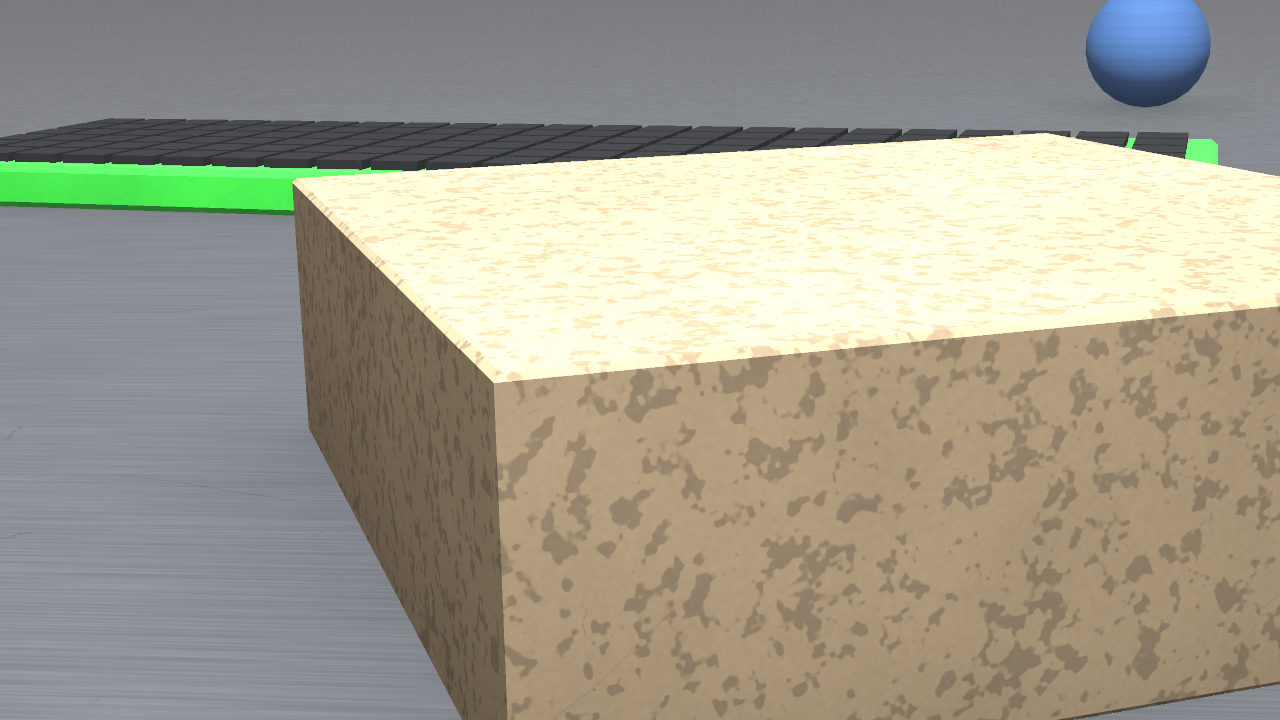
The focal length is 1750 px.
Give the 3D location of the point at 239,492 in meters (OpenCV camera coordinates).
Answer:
(-0.063, 0.021, 0.276)

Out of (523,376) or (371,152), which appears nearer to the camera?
(523,376)

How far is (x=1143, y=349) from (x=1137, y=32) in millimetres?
660

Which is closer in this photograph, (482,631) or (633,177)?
(482,631)

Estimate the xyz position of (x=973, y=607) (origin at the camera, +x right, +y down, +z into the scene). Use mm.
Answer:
(35, 26, 182)

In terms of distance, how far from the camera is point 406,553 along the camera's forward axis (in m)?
0.218

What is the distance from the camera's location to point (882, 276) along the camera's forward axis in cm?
20.2

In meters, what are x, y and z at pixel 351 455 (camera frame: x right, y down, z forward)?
(-0.043, 0.014, 0.258)

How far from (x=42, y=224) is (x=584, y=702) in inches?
16.76

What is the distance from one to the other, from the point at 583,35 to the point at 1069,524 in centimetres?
139.7

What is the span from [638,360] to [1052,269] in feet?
0.206

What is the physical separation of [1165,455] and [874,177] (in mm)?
107

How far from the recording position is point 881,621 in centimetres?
17.9

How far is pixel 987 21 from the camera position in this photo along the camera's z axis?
1.636 metres

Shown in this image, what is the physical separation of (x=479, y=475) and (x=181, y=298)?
10.89 inches

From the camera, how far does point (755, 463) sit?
0.171 metres

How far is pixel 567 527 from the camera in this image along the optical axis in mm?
166

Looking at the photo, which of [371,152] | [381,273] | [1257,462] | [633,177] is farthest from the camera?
[371,152]

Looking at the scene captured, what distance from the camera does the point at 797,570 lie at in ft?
0.573

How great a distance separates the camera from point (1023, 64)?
110.9cm

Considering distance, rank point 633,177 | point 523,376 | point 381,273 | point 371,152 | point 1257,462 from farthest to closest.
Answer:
point 371,152 → point 633,177 → point 381,273 → point 1257,462 → point 523,376

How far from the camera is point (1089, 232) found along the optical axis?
228 mm
